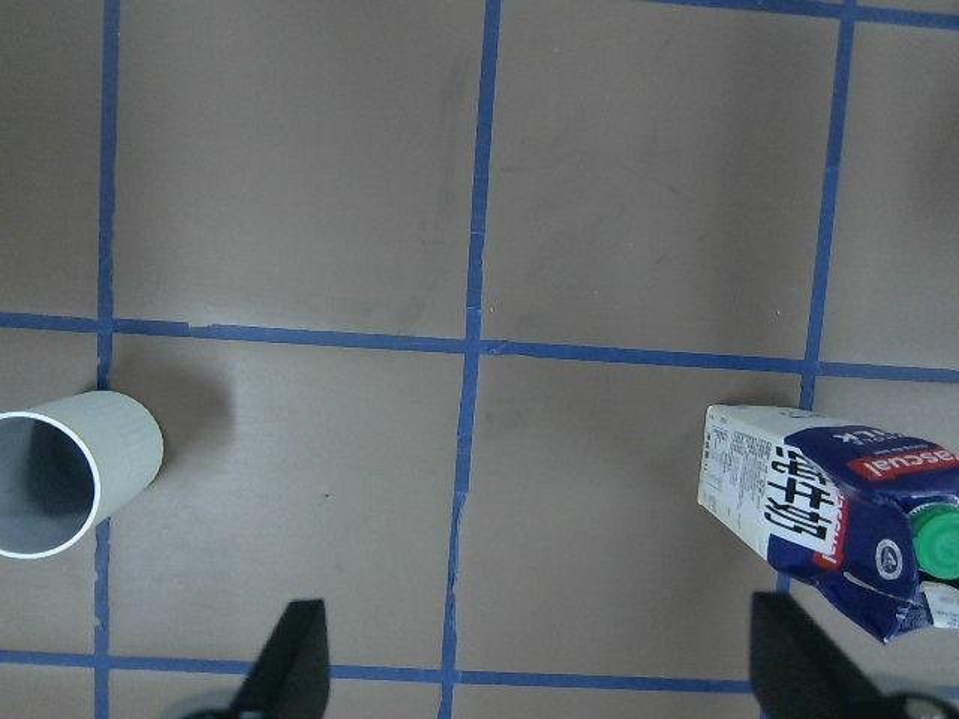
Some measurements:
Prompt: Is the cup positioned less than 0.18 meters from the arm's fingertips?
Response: No

